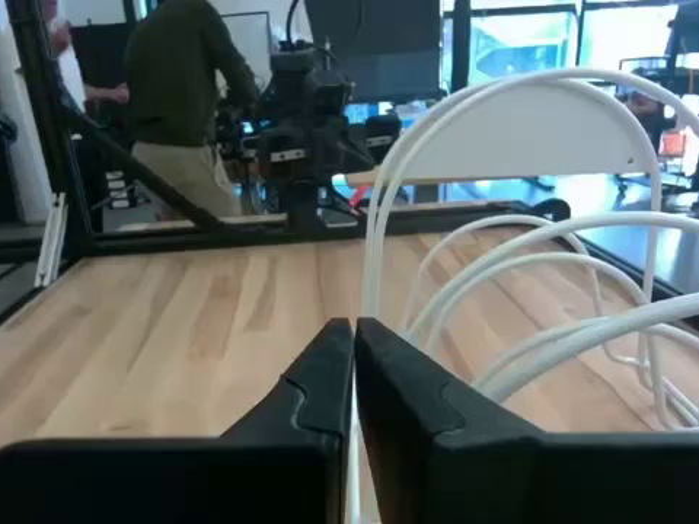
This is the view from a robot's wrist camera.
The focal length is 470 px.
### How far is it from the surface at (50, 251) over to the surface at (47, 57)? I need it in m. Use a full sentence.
The 3D distance between the surface at (50, 251) and the surface at (47, 57) comes to 0.270 m.

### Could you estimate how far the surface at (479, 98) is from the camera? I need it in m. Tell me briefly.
The surface at (479, 98) sits 0.254 m from the camera.

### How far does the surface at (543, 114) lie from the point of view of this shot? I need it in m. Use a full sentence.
Along the camera's viewing axis, the surface at (543, 114) is 0.274 m out.

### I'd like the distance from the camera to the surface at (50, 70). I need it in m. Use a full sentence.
The photo places the surface at (50, 70) at a depth of 0.627 m.

